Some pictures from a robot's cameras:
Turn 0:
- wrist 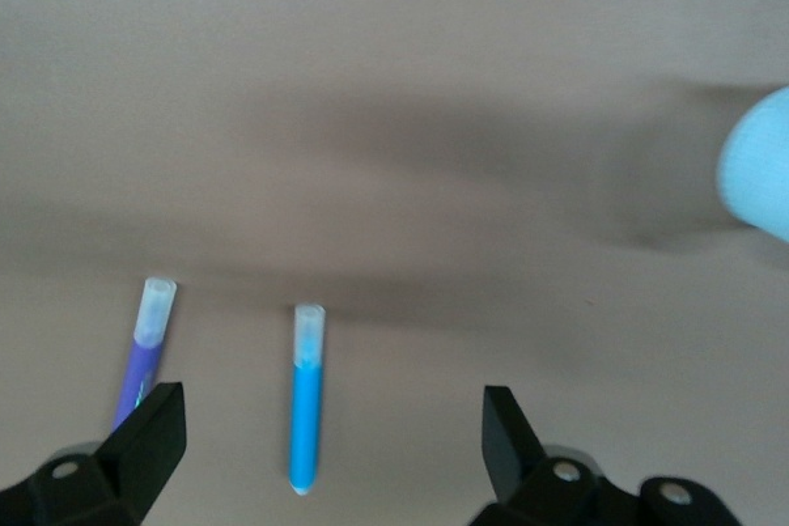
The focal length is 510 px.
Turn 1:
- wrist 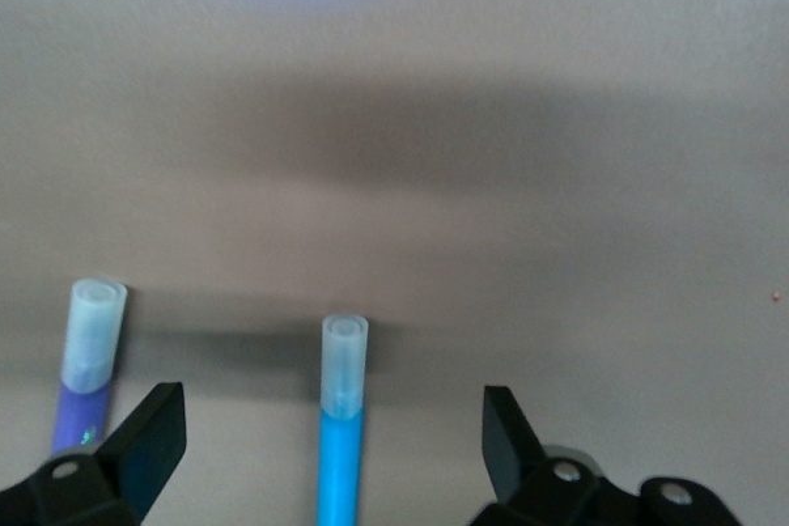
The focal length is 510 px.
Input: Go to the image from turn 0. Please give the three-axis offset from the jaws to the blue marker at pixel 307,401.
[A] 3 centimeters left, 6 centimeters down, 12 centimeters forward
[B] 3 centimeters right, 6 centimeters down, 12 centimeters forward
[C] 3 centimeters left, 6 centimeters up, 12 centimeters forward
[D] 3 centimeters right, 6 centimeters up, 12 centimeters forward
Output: [A]
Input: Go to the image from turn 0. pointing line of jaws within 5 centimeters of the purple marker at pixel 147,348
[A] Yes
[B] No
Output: [B]
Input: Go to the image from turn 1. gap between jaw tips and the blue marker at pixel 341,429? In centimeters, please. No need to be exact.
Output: 3 centimeters
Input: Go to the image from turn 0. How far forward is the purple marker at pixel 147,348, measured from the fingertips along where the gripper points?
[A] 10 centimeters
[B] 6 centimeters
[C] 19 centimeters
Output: [A]
